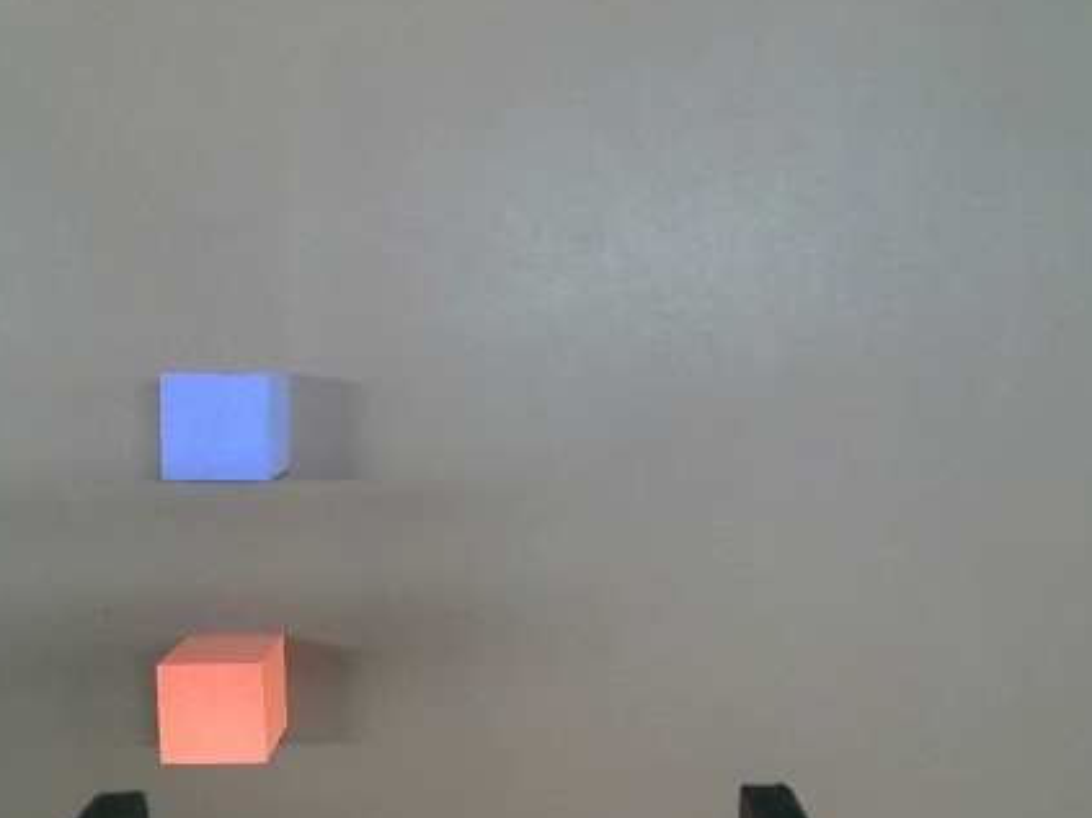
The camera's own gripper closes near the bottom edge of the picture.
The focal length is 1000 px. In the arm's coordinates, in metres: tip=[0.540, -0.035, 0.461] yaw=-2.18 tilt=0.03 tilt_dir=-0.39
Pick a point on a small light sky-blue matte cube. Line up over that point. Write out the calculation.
Small light sky-blue matte cube: pixel (223, 419)
Spot straight below the gripper: (493, 477)
Offset right in the picture ≈ -0.148 m
Offset up in the picture ≈ 0.042 m
Picture right, in the arm's axes = (cos(yaw), sin(yaw)) = (cos(-2.18), sin(-2.18)) = (-0.572, -0.820)
Picture up, in the arm's axes = (-sin(yaw), cos(yaw)) = (0.820, -0.572)
Move = offset right × picture right + offset up × picture up = -0.148 × (-0.572, -0.820) + 0.042 × (0.820, -0.572) = (0.119, 0.097) m
Goal = tip + move = (0.540, -0.035) + (0.119, 0.097) = (0.659, 0.062) m
Distance to move = √(0.119² + 0.097²) = 0.154 m
Already lined up (within 0.02 m)? 0.154 ≥ 0.02, so no
